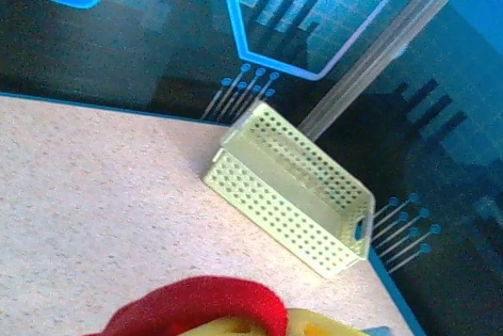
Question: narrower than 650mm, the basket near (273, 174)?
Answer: Yes.

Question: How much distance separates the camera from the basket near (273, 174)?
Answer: 800mm.

